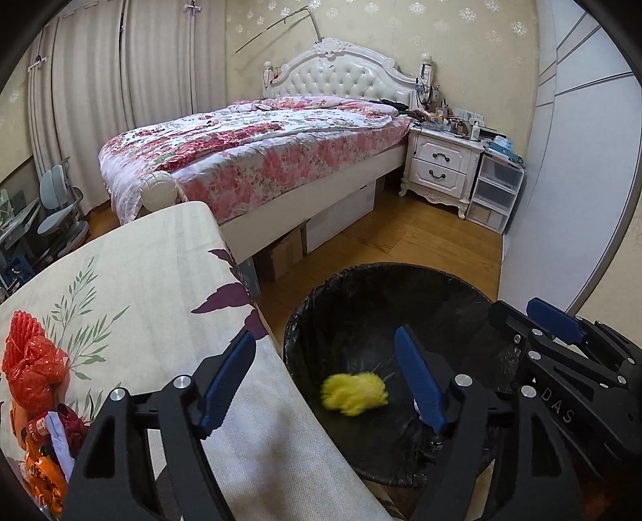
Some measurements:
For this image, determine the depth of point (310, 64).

5.9 feet

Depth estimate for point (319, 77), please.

6.0 feet

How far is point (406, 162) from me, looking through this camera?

5.2 feet

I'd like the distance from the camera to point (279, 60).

6.5 feet

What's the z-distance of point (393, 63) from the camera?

4.7 feet

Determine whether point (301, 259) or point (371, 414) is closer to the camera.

point (371, 414)

